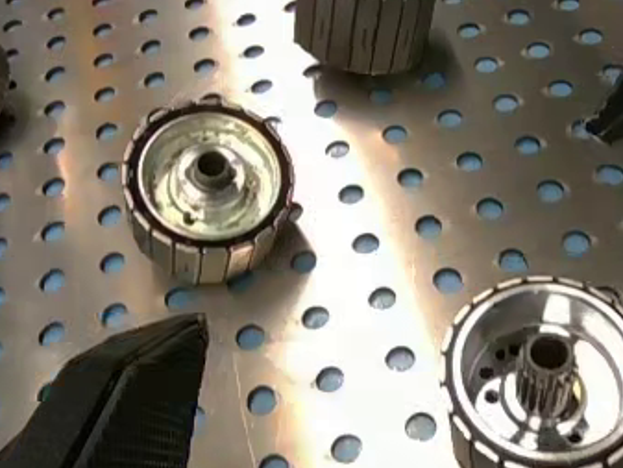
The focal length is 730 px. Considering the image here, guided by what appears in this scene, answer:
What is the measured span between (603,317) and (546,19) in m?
0.110

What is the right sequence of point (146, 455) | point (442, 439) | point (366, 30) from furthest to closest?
1. point (366, 30)
2. point (442, 439)
3. point (146, 455)

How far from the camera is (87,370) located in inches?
3.23

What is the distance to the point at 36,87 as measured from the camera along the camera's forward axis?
22.3 centimetres

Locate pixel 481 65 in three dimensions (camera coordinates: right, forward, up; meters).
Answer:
(0.047, 0.198, 0.047)

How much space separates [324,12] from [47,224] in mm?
89

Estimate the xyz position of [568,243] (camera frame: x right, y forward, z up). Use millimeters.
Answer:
(59, 162, -2)

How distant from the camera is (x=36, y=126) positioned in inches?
8.38

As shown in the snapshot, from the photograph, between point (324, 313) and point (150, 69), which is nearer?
point (324, 313)

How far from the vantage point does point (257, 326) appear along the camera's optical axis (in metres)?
0.162

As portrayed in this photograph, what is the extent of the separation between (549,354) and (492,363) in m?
0.011

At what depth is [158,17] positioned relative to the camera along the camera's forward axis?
23.1 centimetres

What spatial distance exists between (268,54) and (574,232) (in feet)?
0.336

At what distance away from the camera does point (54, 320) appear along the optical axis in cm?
17.4

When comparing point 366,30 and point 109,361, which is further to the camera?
point 366,30

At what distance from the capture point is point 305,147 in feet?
0.622

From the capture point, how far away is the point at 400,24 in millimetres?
186

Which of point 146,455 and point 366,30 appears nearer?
point 146,455

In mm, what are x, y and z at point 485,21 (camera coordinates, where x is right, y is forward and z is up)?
(50, 206, 62)

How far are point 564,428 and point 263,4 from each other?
0.523ft

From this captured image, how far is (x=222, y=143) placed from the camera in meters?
0.166

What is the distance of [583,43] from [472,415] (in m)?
0.121

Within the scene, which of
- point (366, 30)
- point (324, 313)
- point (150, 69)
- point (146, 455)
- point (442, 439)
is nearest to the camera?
point (146, 455)
